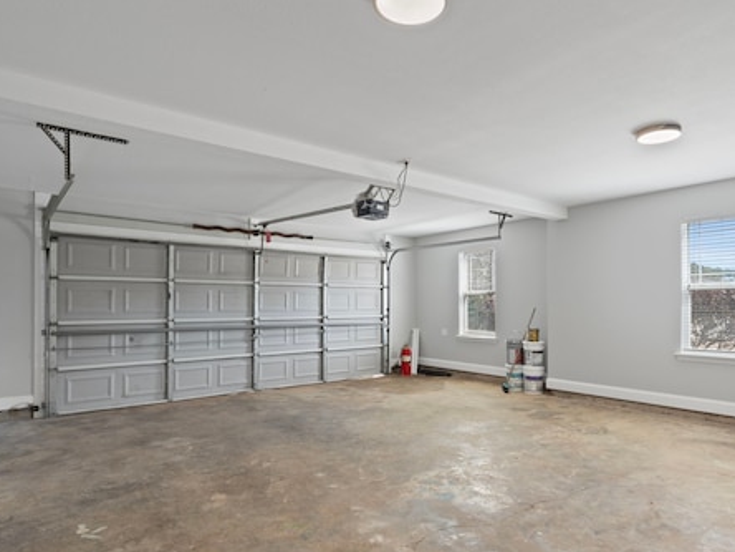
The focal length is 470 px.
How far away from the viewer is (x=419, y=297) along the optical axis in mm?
9087

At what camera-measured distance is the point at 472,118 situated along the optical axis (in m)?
3.44

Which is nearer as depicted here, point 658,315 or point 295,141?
point 295,141

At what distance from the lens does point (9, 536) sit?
2.76m

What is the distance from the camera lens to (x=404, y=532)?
2535 mm

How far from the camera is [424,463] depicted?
366 cm

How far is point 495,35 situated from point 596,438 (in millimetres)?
3557

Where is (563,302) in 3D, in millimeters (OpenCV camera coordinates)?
(2719, 367, 6271)

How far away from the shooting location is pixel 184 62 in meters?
2.82

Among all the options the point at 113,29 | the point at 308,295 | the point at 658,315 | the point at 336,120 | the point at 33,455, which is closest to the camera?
the point at 113,29

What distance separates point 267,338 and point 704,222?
236 inches

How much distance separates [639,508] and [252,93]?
3.57m

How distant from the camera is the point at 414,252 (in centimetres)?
919

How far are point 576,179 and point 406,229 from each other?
3.71 metres

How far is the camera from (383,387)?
23.8ft

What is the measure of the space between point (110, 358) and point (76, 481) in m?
2.89

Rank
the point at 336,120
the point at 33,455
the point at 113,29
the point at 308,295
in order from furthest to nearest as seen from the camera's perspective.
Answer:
the point at 308,295 → the point at 33,455 → the point at 336,120 → the point at 113,29

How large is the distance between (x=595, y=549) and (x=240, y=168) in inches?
164

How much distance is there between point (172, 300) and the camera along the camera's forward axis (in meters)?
6.66

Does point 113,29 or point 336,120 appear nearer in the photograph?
point 113,29

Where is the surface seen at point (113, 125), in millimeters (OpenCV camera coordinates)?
(-1634, -974, 3322)

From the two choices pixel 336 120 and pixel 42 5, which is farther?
pixel 336 120

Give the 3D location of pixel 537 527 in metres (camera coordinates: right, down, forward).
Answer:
(0.96, 1.42, 2.51)
